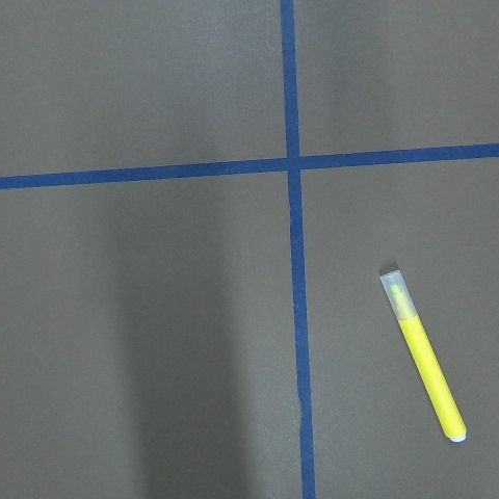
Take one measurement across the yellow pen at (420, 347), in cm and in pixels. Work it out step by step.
Actual span ≈ 13.8 cm
Opposite edges: (388, 271), (459, 441)
Apparent span = √((459 - 388)² + (441 - 271)²) = 184 px
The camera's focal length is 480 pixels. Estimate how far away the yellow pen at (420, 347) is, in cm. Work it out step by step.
Distance = focal length × actual span / apparent span = 480 × 13.8 / 184 = 36.0 cm
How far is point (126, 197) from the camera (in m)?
0.38
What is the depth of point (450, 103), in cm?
35.8
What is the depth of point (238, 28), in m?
0.37
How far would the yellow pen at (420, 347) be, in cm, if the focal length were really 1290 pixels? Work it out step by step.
Distance = focal length × actual span / apparent span = 1290 × 13.8 / 184 = 96.8 cm
